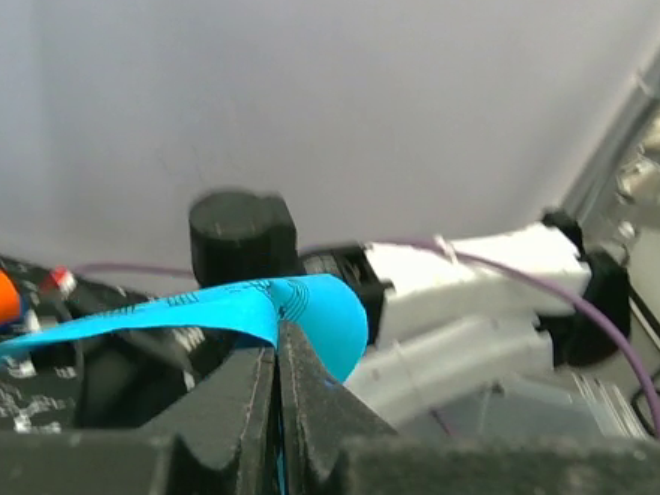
Prompt: Give me the range from the camera to the surface at (352, 48). Report lengths in inches.
Response: Around 25.4 in.

Prompt: Of the surface at (563, 364) and the surface at (419, 432), which has the smaller depth?
Response: Pretty sure it's the surface at (563, 364).

Prompt: What is the true 3D distance from the surface at (563, 364) to the surface at (451, 139)? Report lengths in inches.
Response: Just about 11.5 in.

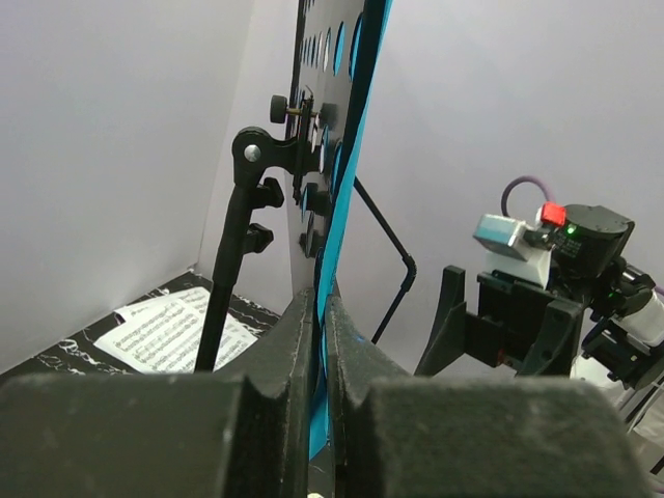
Prompt: Give me the range from the camera to the surface at (501, 190). Report lengths in inches.
Response: Around 30.2 in.

Prompt: Of the surface at (129, 29) and the surface at (113, 350), which has the smaller depth?
Response: Pretty sure it's the surface at (129, 29).

Prompt: What is the true 3D distance from the surface at (576, 80) to the surface at (501, 190)? Report lengths in inches.
Response: Just about 8.4 in.

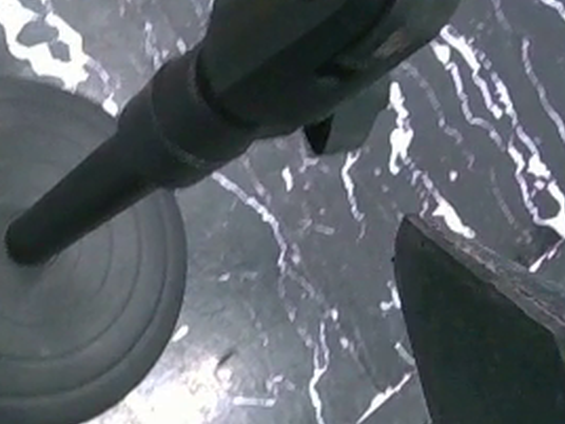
Prompt: Give me the range from the camera to the surface at (171, 104). Report lengths in inches.
Response: Around 5.6 in.

Prompt: Of the surface at (224, 207) and the surface at (431, 342), which has the smaller depth?
Response: Pretty sure it's the surface at (431, 342).

Prompt: What is the true 3D distance from the surface at (171, 104) to the surface at (224, 207)? Report lengths in inches.
Response: Just about 6.7 in.

